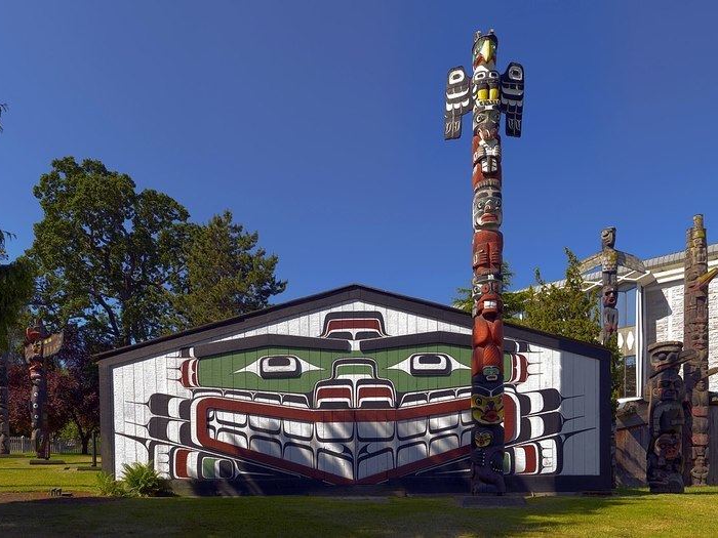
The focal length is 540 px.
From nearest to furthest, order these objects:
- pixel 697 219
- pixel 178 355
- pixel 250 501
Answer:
pixel 250 501
pixel 178 355
pixel 697 219

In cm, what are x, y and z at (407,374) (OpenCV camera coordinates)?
(145, 315, 1615)

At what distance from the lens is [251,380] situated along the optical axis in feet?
52.4

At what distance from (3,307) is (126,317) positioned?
103 feet

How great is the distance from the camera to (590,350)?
1663cm

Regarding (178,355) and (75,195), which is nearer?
(178,355)

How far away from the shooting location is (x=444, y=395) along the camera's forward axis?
53.1ft

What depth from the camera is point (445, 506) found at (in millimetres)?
12636

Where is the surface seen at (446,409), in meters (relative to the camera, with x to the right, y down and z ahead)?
(2.61, 4.18, 16.12)

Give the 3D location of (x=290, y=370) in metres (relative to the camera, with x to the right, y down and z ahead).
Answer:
(-2.02, 3.01, 16.00)

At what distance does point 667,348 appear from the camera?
50.1 ft

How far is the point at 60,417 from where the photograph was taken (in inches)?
1321

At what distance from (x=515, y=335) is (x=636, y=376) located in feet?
70.5

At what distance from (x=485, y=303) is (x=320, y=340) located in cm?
507

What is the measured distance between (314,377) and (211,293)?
24612 millimetres

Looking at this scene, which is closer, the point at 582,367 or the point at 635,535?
the point at 635,535

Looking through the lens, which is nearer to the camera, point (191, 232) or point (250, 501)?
point (250, 501)

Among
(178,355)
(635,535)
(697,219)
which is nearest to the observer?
(635,535)

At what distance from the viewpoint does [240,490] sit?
50.8 feet

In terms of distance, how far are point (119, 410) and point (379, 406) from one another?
24.8ft

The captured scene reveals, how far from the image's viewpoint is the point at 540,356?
1652 centimetres

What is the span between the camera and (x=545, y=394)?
16.4 m

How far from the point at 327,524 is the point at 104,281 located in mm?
36669
